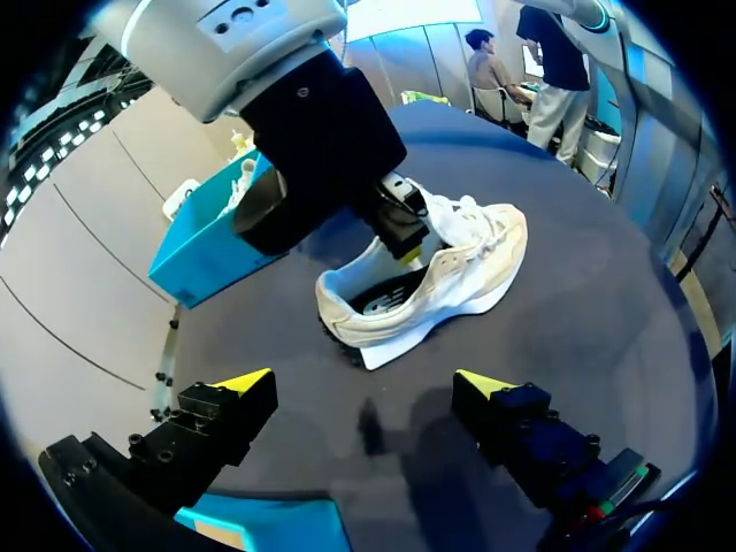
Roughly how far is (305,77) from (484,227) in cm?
22.2

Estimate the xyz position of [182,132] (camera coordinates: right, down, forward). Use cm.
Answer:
(-180.5, -146.6, 153.3)

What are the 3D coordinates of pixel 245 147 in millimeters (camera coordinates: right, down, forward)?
(-905, -1009, 1469)

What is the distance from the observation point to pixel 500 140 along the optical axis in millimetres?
474

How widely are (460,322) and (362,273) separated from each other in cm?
13.0

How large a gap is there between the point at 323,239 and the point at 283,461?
1.203 ft

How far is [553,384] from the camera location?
190mm

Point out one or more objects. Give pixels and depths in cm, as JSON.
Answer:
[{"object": "shoe", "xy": [450, 276], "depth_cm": 21.9}]

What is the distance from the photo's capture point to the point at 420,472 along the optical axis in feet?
0.621

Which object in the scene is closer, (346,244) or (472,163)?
(346,244)

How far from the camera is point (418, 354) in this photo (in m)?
0.268

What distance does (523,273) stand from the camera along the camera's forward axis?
27.7 cm

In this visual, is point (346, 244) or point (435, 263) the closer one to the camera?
point (435, 263)

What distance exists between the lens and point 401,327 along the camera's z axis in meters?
0.225

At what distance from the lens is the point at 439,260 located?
0.205m

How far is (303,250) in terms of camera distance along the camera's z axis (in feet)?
1.440

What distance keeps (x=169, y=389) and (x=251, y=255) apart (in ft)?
6.130

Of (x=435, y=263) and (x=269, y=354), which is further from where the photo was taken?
(x=269, y=354)
